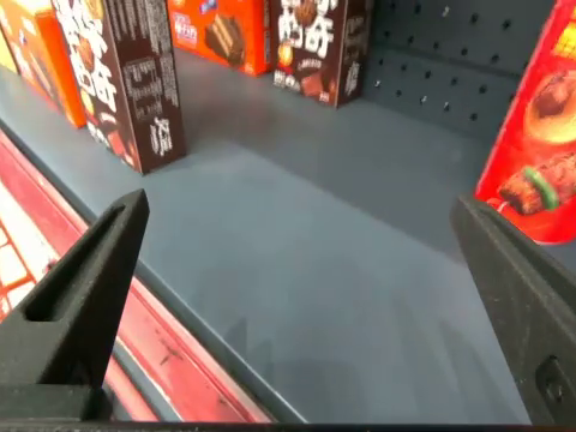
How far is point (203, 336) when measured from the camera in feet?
0.634

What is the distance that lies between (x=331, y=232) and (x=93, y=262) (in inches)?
6.88

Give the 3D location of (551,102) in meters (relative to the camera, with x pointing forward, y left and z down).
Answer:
(0.210, -0.139, -0.060)

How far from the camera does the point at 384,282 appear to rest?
217mm

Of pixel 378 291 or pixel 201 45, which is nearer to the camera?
pixel 378 291

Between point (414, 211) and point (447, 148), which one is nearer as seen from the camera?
point (414, 211)

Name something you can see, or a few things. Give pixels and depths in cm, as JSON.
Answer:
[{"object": "brown box", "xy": [126, 83], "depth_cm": 26.8}]

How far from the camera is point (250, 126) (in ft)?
1.154

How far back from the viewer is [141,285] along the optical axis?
8.34 inches

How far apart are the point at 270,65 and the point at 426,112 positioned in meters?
0.205

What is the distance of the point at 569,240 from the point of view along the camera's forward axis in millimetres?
253

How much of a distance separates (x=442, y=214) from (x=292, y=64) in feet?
0.789

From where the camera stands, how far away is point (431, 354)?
0.183m

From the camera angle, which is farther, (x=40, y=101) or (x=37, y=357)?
(x=40, y=101)

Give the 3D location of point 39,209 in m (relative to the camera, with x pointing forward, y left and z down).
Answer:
(0.315, 0.205, -0.005)

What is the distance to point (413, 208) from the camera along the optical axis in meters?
0.267

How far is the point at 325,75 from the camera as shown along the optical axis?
392 millimetres

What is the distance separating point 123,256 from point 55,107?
0.378 metres
